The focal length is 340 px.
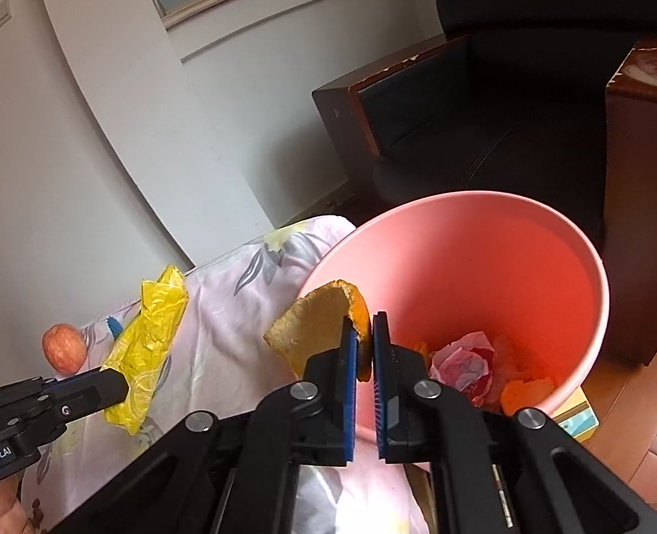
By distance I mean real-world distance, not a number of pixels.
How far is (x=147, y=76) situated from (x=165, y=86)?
60 millimetres

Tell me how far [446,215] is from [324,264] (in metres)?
0.118

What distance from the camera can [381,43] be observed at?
3.820ft

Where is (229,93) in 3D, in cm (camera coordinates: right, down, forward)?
(-34.8, -57.7, 100.8)

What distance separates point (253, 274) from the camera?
15.06 inches

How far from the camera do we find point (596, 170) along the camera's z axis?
1.382 ft

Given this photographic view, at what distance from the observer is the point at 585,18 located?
0.465 metres

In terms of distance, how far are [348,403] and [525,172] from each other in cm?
57.6

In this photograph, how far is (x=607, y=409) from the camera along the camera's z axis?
1.427ft

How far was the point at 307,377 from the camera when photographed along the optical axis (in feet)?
0.294

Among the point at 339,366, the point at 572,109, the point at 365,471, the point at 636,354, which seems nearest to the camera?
the point at 339,366

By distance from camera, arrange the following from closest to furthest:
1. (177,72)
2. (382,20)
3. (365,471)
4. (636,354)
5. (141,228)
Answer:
1. (365,471)
2. (636,354)
3. (177,72)
4. (141,228)
5. (382,20)

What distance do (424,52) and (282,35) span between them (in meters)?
0.557

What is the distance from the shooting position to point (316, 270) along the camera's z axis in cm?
28.0

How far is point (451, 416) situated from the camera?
70 millimetres

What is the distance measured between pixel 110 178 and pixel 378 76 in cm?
80.7

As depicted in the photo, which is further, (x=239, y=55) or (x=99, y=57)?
(x=239, y=55)

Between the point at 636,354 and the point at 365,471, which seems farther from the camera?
the point at 636,354

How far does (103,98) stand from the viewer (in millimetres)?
649

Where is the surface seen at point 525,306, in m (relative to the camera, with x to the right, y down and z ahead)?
(0.182, 0.040, 0.276)

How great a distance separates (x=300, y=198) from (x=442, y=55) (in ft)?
2.488

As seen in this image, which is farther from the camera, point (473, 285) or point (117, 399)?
point (473, 285)

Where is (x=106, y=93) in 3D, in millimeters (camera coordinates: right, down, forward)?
(-587, -421, 649)
